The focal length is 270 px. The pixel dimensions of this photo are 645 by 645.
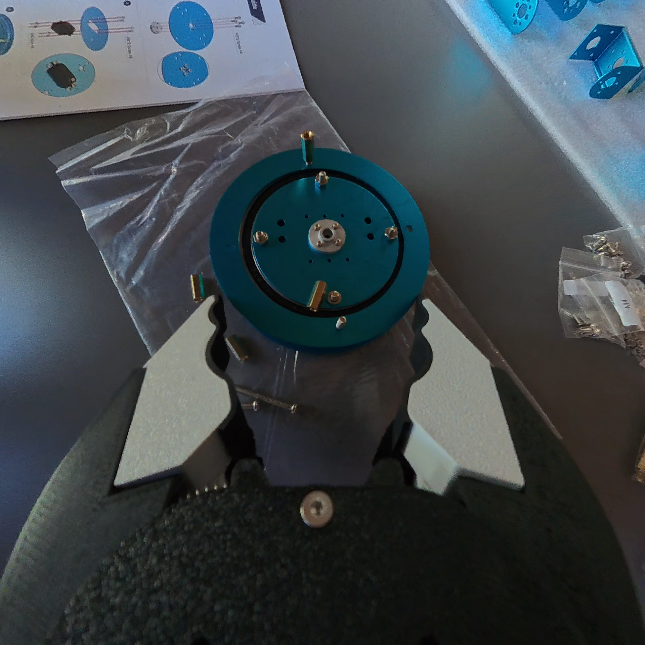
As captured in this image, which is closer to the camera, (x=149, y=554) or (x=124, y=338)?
(x=149, y=554)

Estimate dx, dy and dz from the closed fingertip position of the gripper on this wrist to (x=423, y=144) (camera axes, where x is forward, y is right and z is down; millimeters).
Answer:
(49, 76, -117)

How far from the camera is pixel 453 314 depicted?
0.170m

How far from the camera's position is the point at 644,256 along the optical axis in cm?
18.3

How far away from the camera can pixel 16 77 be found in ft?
0.605

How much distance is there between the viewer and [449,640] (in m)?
0.036

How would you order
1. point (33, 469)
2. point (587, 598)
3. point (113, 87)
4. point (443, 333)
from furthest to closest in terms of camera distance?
point (113, 87) > point (33, 469) > point (443, 333) > point (587, 598)

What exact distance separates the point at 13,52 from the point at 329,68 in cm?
22.2

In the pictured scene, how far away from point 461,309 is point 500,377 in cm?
9.8

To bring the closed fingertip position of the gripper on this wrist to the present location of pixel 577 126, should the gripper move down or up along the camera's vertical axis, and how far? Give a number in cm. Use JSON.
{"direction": "up", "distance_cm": 13.9}

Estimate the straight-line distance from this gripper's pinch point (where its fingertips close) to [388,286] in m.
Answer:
0.037

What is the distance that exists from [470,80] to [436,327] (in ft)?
0.799

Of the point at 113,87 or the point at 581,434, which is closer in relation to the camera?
the point at 581,434

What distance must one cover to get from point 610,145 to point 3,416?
0.435 meters

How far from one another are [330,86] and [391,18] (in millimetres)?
97

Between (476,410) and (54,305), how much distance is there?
209 millimetres

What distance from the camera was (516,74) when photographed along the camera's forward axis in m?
0.221

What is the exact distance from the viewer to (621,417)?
163 millimetres

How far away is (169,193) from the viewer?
17.4 centimetres

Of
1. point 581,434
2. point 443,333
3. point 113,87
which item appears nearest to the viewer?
point 443,333

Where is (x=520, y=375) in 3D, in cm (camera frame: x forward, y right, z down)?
(16.4, 12.0, 3.2)

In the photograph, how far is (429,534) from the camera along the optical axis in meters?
0.046

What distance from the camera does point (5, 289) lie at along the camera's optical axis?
0.151 meters

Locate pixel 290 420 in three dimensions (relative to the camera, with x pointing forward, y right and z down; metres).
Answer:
(0.147, -0.018, 0.053)

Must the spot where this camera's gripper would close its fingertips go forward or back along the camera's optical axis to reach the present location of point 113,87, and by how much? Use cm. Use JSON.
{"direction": "forward", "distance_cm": 3.7}

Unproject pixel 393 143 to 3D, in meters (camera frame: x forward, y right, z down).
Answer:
(0.199, 0.052, -0.132)

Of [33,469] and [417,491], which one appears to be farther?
[33,469]
